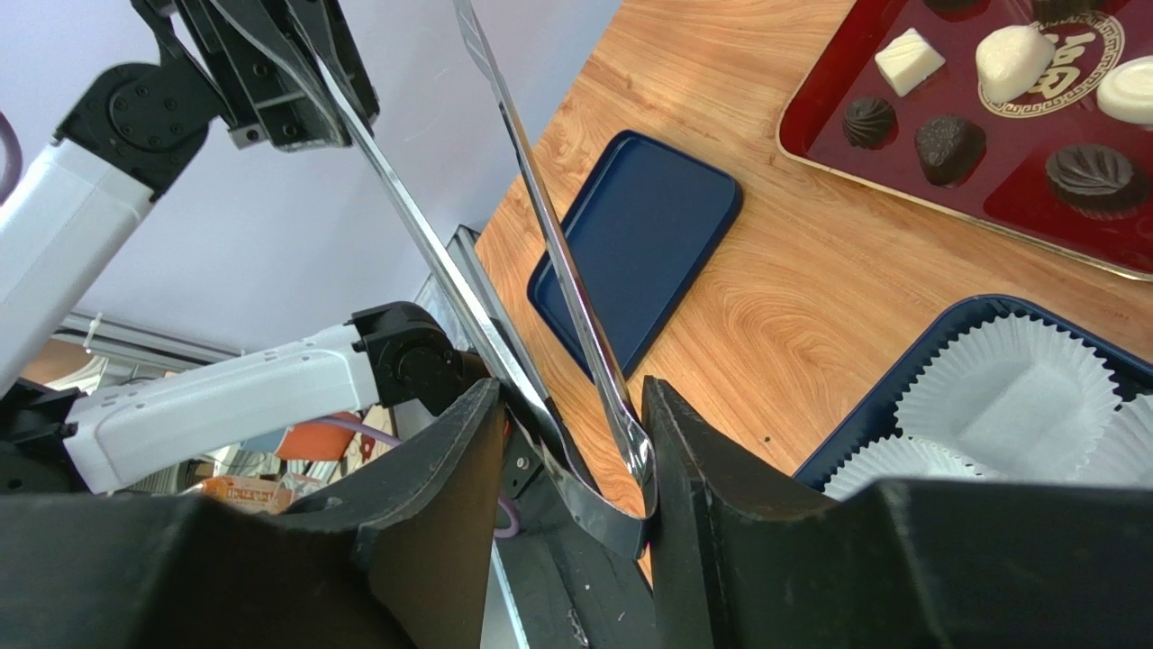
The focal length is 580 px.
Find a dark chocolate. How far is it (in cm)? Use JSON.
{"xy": [1099, 183], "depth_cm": 23.7}
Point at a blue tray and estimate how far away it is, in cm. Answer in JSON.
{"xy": [870, 422], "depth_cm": 24.5}
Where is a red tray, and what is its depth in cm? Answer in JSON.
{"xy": [1003, 199], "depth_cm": 27.6}
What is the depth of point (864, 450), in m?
0.249
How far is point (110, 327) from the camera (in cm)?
67.9
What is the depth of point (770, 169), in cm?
39.8
